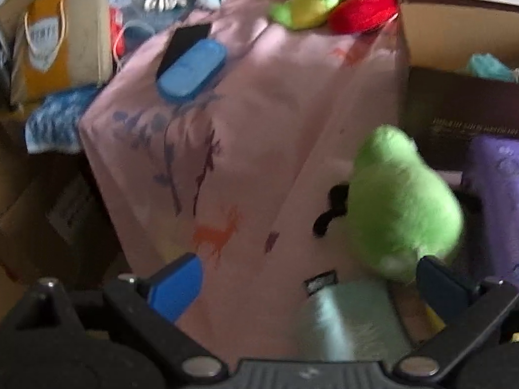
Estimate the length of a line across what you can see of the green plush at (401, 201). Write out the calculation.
True size ≈ 7.4 cm
Opposite edges: (353, 240), (437, 173)
Size in the image = √((437 − 353)² + (240 − 173)²) = 107 px
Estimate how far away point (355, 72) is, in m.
0.52
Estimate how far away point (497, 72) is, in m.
0.39
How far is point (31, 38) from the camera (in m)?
0.53
